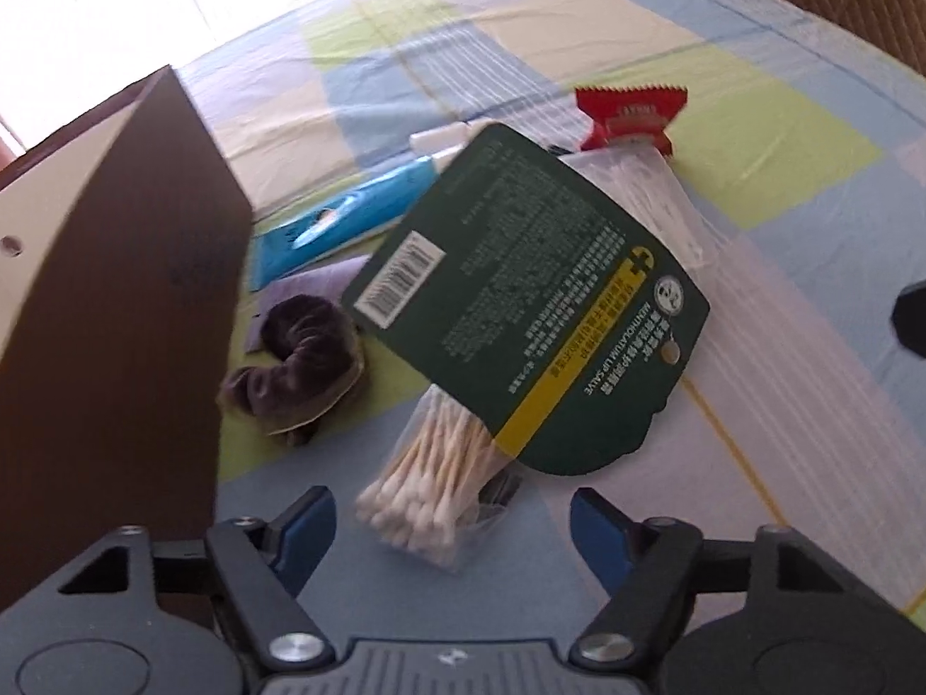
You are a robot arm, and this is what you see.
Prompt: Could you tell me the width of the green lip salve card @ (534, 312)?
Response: 110 mm

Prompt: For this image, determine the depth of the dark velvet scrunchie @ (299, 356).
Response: 188 mm

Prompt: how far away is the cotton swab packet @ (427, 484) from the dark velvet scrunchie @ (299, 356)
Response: 68 mm

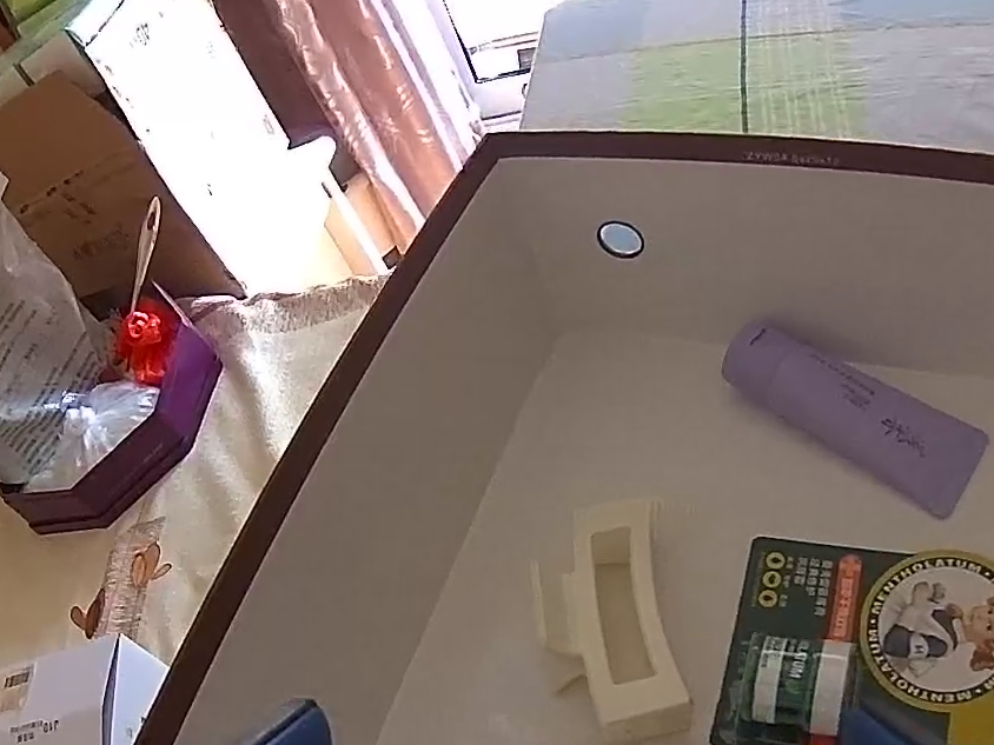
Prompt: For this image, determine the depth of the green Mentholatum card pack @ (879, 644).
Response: 301 mm

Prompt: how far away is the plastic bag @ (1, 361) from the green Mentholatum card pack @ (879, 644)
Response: 953 mm

